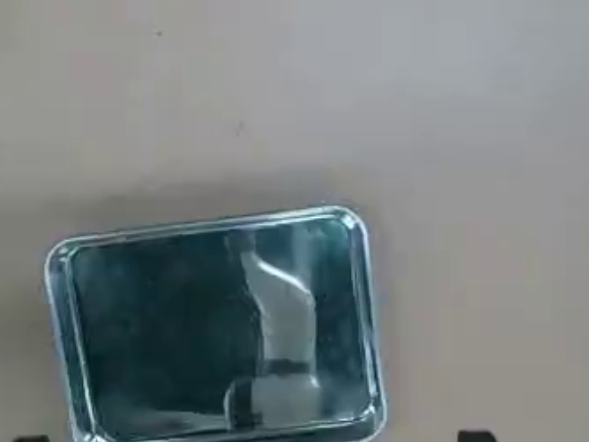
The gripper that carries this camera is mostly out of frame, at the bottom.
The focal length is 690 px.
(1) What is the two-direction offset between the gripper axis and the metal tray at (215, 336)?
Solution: Left: 0.063 m, down: 0.113 m
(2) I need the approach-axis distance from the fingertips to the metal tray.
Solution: 0.416 m
